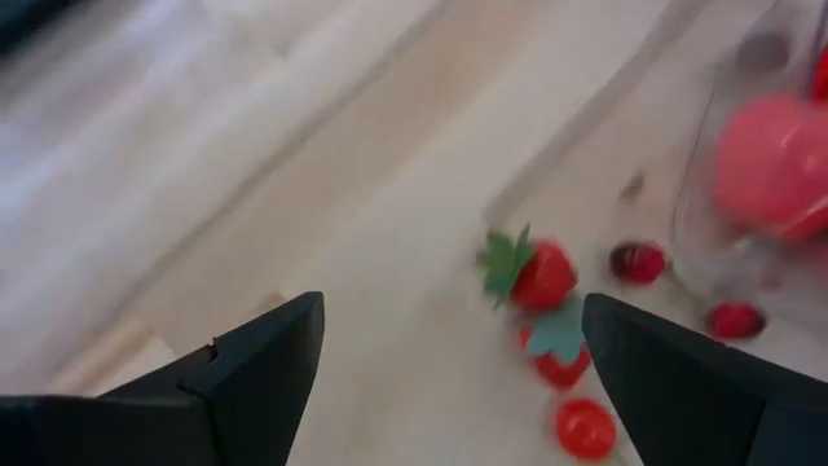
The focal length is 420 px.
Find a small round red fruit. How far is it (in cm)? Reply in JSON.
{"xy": [585, 426], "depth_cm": 17.6}
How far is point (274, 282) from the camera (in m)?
0.202
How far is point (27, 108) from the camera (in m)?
0.213
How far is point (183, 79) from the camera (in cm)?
21.9
